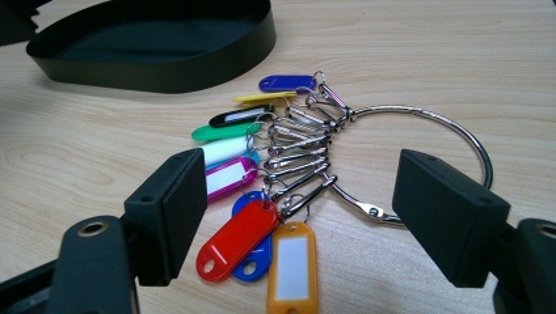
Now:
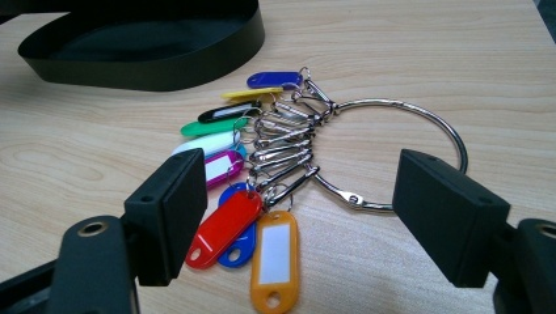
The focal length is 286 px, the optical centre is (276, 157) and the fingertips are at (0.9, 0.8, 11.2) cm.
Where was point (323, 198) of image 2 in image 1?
[341, 209]
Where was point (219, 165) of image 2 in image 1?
[232, 172]
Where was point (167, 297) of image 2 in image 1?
[180, 311]
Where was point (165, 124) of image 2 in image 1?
[176, 128]
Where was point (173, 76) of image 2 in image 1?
[183, 78]
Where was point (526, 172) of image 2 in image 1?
out of view
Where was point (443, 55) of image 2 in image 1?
[462, 60]
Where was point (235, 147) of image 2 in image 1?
[248, 153]
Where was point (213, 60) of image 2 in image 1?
[224, 62]
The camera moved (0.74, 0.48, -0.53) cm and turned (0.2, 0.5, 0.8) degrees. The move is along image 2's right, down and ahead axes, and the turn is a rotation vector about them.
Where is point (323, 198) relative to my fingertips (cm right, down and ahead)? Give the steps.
Match in image 1: (341, 209)
Lens distortion: small
Without the rotation = (341, 209) rotated by (-0.2, -0.5, -0.8) degrees = (339, 209)
Shift in x = 339 - 323 = 16 px
Pixels from centre = 339 - 276 = 63 px
Depth = (focal length · move right - pixels from centre · move ahead) / shift = (286 · 0.74 - 63 · (-0.53)) / 16 = (211.64 - (-33.39)) / 16 = 245.03 / 16 = 15.3 cm
Right of the camera = (x - centre x) · depth / focal length = (323 - 276) · 15.3 / 286 = 2.5 cm
Down from the camera = (y - centre y) · depth / focal length = (198 - 157) · 15.3 / 286 = 2.2 cm
From the fingertips = (right, down, depth) - fingertips = (2.5, 2.2, 15.3) - (0.9, 0.8, 11.2) = (1.6, 1.4, 4.1) cm
Would the fingertips close on that exact spot? no
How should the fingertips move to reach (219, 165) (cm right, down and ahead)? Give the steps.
Match in image 1: (232, 172)
Lens distortion: small
Without the rotation = (232, 172) rotated by (-0.2, -0.5, -0.8) degrees = (230, 174)
Shift in x = 230 - 219 = 11 px
Pixels from centre = 230 - 276 = -46 px
Depth = (focal length · move right - pixels from centre · move ahead) / shift = (286 · 0.74 - (-46) · (-0.53)) / 11 = (211.64 - 24.38) / 11 = 187.26 / 11 = 17.0 cm
Right of the camera = (x - centre x) · depth / focal length = (219 - 276) · 17.0 / 286 = -3.4 cm
Down from the camera = (y - centre y) · depth / focal length = (165 - 157) · 17.0 / 286 = 0.5 cm
From the fingertips = (right, down, depth) - fingertips = (-3.4, 0.5, 17.0) - (0.9, 0.8, 11.2) = (-4.3, -0.3, 5.8) cm
Would the fingertips close on that exact spot? no
